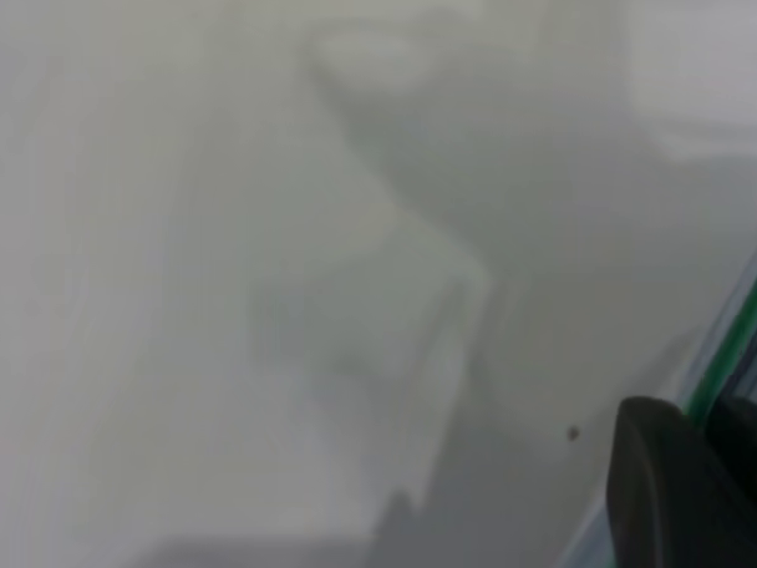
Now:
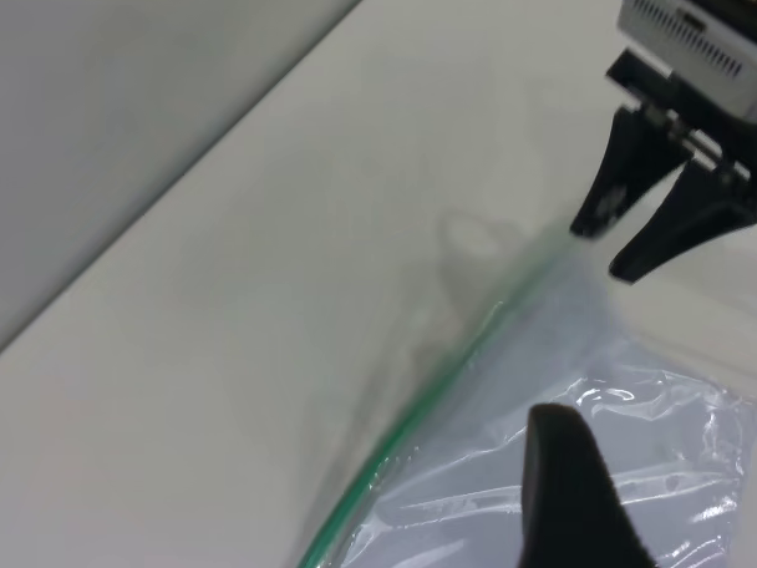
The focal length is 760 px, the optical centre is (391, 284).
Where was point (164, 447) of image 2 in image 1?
out of view
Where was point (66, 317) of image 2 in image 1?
out of view
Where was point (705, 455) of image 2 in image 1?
out of view
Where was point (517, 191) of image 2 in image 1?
out of view
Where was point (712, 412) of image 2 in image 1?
out of view
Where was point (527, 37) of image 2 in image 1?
out of view
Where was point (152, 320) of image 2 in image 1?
out of view
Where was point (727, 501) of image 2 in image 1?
out of view
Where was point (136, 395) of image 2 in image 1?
out of view
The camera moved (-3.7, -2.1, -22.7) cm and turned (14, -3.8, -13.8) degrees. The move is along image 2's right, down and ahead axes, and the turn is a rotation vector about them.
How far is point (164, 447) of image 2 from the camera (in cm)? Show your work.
Same point in image 1: out of view, so can't triangulate
Depth ≈ 44.5 cm
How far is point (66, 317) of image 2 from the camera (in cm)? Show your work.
Same point in image 1: out of view, so can't triangulate
Depth ≈ 48.1 cm
